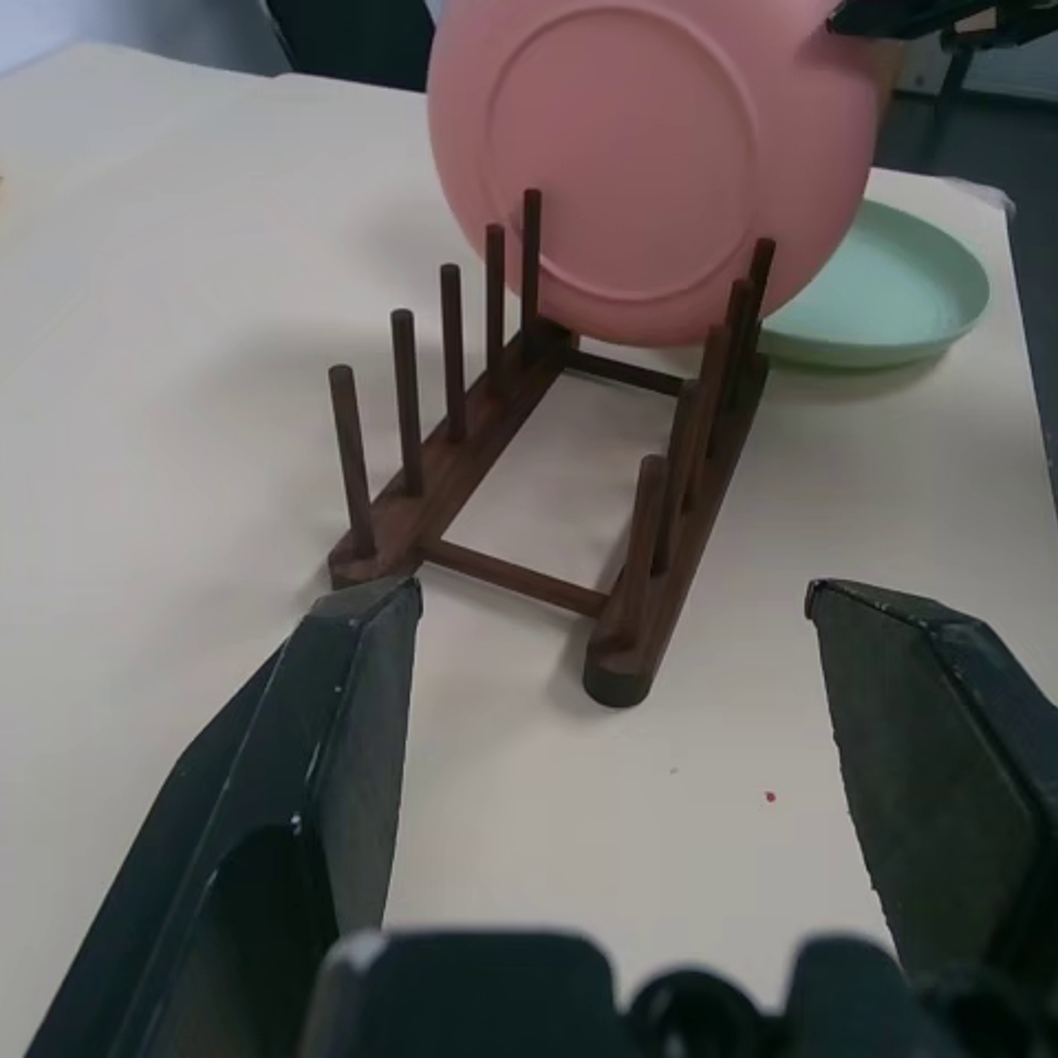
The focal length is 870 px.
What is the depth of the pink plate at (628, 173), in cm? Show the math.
Real size ≈ 15.7 cm
Endpoints: (439, 173), (867, 173)
Size in the image = 867 − 439 = 428 px
Distance = focal length × real size / size in the image = 870 × 15.7 / 428 = 31.9 cm
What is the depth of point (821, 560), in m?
0.32
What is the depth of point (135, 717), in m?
0.26
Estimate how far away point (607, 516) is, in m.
0.33
